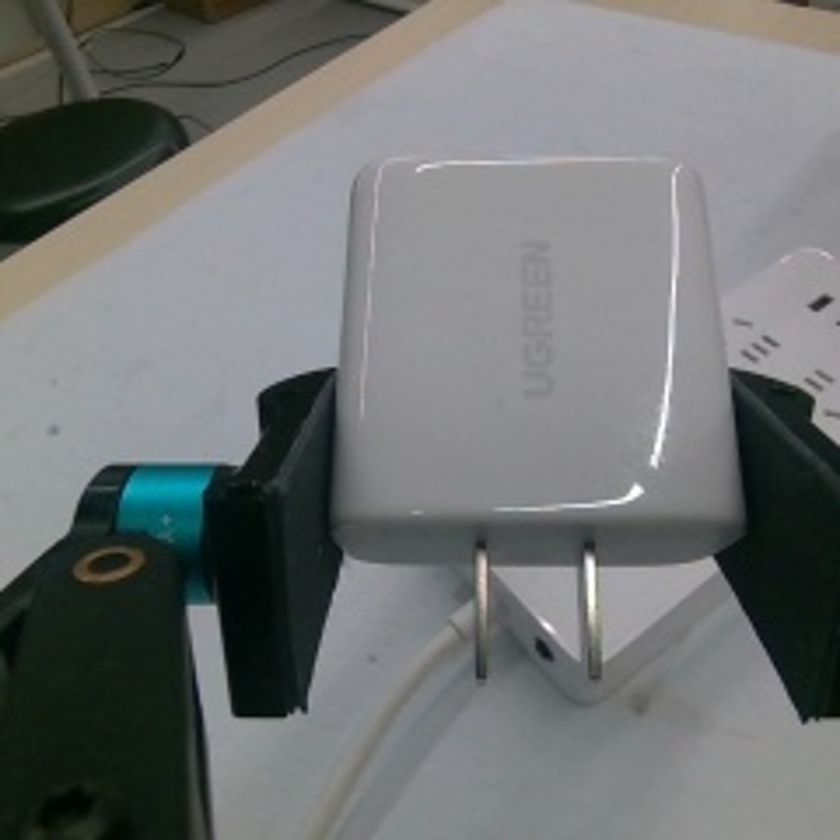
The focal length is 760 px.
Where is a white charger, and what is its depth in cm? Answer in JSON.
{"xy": [537, 435], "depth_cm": 9.1}
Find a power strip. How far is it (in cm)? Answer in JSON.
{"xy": [827, 330], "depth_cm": 30.5}
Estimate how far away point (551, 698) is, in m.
0.25
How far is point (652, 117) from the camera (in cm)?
48.5
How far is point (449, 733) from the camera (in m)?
0.24
